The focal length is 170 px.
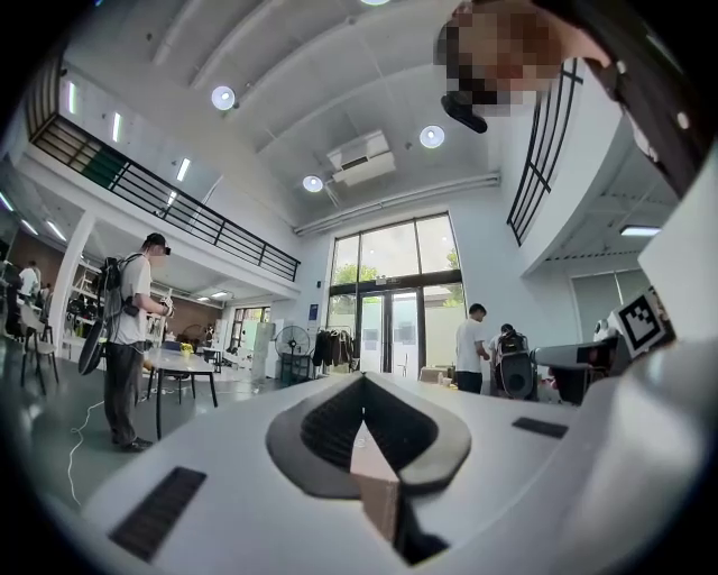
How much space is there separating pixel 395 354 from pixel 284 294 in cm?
339.4

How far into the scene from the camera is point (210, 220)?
9.528ft

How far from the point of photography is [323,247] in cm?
519.4

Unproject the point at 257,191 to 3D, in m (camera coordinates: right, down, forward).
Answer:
(-2.949, -2.795, 4.110)

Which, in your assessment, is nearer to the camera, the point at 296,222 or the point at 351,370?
the point at 351,370

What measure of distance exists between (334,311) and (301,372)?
6.181 ft

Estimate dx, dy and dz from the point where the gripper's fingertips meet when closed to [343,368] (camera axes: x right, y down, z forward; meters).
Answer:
(-0.401, 2.051, 4.015)

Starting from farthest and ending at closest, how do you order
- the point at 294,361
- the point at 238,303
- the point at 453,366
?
the point at 238,303 > the point at 294,361 > the point at 453,366

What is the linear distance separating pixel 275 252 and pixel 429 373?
4965mm

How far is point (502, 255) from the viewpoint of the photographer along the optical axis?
2.895 meters

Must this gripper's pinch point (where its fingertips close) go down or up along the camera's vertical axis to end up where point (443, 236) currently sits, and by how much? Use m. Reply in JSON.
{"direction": "up", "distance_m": 1.330}

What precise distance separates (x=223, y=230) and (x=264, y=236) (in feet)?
3.896

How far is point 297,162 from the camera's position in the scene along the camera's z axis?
4.120 metres

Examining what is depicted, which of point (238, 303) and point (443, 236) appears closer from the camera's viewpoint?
point (443, 236)

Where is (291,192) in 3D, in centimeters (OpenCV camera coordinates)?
(-231.9, -324.7, 512.6)

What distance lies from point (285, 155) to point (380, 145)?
2751 mm

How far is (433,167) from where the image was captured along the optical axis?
3.907 m

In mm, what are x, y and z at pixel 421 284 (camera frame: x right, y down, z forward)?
(1428, -66, 3763)

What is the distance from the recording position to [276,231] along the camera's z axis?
4786mm

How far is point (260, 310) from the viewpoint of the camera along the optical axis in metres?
6.066

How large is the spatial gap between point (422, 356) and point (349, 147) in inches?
193.23

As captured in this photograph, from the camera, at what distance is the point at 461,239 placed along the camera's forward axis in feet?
11.204

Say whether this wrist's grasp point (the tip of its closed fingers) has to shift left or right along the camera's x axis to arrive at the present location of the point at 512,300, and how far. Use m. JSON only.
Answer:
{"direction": "right", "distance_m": 2.929}

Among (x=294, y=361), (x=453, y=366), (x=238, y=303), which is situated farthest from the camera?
(x=238, y=303)

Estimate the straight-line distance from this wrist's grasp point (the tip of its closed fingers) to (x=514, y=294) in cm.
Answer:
389.9

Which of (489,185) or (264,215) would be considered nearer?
(489,185)

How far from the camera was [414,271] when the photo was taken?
397.1cm
